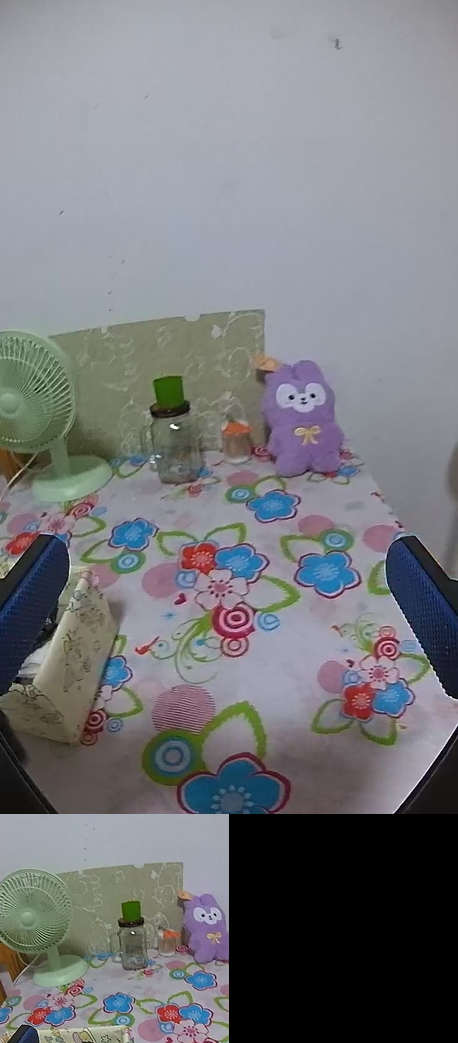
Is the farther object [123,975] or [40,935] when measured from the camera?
[123,975]

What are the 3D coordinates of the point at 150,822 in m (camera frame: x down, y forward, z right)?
(-0.329, 0.673, 0.104)

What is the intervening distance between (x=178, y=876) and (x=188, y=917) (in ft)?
0.45

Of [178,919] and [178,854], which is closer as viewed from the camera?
[178,854]

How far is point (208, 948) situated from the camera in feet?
2.08

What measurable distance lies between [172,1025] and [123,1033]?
0.16 metres

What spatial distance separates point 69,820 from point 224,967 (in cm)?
63.4

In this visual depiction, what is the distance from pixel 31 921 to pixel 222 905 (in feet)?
1.99

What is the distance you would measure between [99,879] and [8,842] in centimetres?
32.9

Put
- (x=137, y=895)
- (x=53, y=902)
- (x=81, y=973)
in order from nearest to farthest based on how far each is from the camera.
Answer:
(x=53, y=902)
(x=81, y=973)
(x=137, y=895)

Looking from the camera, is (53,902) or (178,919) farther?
(178,919)

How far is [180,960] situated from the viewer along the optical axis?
678 millimetres

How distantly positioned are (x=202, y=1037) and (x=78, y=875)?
0.58 meters

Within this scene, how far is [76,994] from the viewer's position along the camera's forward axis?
579 mm

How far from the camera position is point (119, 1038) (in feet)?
1.01

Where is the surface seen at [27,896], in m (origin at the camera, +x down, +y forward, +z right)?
(-0.077, 0.511, -0.198)

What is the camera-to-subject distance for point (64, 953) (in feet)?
2.63

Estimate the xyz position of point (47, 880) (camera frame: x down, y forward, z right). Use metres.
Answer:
(-0.113, 0.517, -0.152)

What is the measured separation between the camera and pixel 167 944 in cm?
70.7

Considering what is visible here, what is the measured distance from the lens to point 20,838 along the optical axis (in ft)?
2.23

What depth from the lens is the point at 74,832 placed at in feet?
2.24

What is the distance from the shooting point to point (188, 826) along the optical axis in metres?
0.67

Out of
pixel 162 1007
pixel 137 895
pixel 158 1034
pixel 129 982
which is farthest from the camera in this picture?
pixel 137 895
